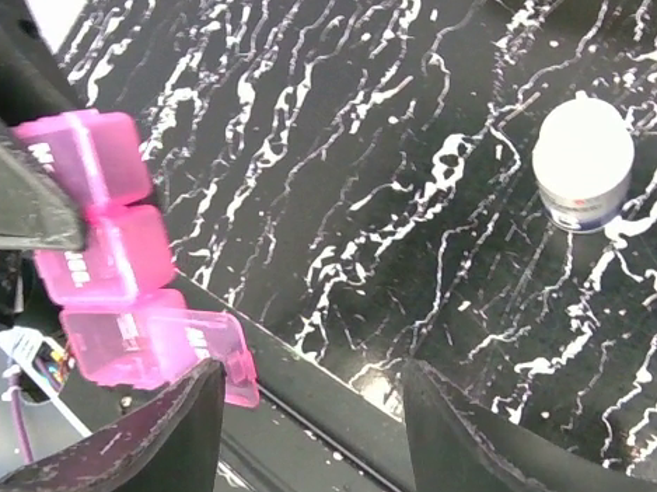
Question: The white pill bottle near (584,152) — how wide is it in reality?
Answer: 0.052 m.

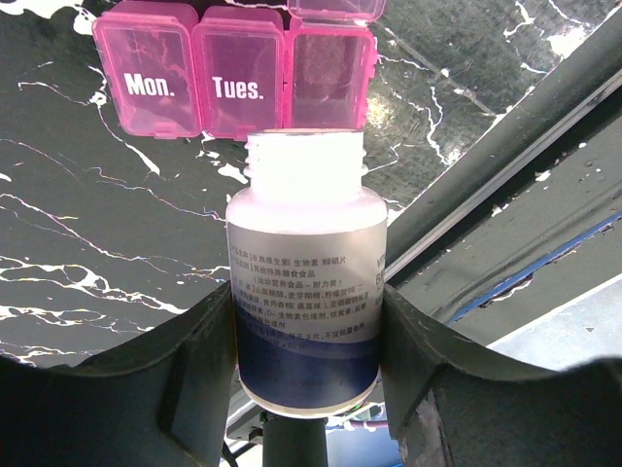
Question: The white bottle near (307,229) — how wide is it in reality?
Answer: 0.046 m.

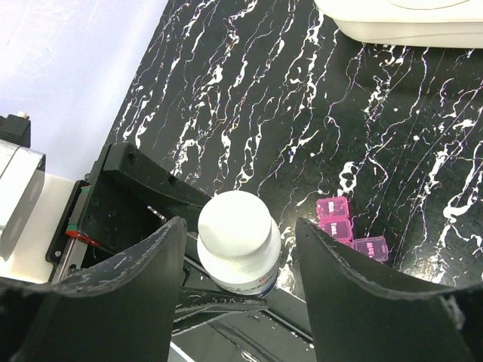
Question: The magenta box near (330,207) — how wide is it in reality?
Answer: 0.025 m.

